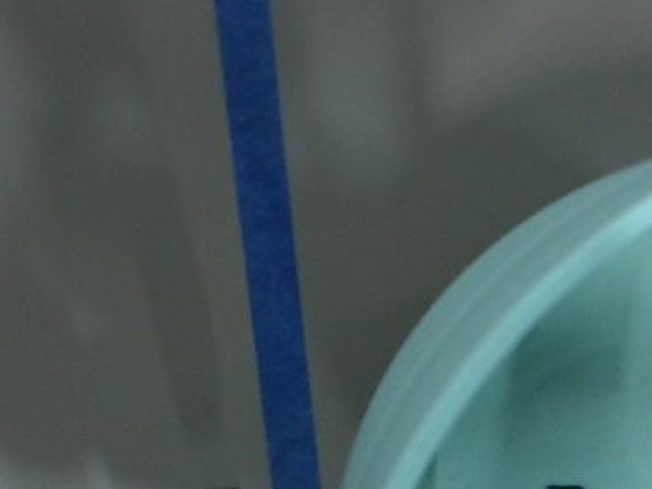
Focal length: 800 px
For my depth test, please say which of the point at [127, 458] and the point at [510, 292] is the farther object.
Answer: The point at [127, 458].
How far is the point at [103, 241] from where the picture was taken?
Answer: 15.0 centimetres.
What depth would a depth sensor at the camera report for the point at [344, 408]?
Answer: 16.4 centimetres.
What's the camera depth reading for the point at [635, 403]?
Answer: 16.5 centimetres.
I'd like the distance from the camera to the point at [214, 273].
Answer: 15.4 centimetres.
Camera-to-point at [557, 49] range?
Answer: 15.8 centimetres.
